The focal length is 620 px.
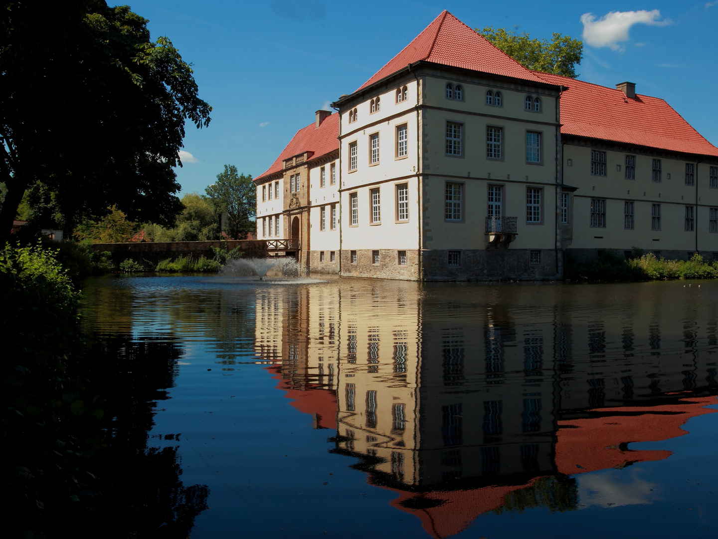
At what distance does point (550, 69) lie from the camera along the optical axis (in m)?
48.0

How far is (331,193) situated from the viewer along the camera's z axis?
4274 centimetres

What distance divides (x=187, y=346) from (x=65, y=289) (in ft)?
6.11

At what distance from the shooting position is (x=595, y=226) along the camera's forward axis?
1544 inches

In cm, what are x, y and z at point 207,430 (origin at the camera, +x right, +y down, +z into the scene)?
(-120, 128, 491)

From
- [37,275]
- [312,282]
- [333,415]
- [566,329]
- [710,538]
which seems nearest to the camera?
[710,538]

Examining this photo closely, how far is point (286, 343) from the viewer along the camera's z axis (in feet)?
31.6

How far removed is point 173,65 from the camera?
18.1 meters

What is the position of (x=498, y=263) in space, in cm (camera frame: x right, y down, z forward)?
(742, -33, 3268)

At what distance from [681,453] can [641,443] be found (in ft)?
0.94

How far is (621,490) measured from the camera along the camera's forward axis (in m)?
3.65

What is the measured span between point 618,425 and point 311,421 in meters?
2.52

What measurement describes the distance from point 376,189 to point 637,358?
1087 inches

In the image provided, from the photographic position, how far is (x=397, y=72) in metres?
31.3

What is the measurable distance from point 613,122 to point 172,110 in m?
32.9

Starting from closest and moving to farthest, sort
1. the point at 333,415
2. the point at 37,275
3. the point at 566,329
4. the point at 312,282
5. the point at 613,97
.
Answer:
the point at 333,415
the point at 37,275
the point at 566,329
the point at 312,282
the point at 613,97

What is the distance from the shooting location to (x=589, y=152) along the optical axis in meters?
38.9

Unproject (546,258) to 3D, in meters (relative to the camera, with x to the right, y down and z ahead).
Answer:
(10.54, -0.60, 34.39)

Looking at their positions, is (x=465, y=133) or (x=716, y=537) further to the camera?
(x=465, y=133)

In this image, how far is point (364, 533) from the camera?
123 inches

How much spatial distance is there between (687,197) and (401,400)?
44.9 meters

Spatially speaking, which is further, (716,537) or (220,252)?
(220,252)

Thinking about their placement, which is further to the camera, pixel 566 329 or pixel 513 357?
pixel 566 329
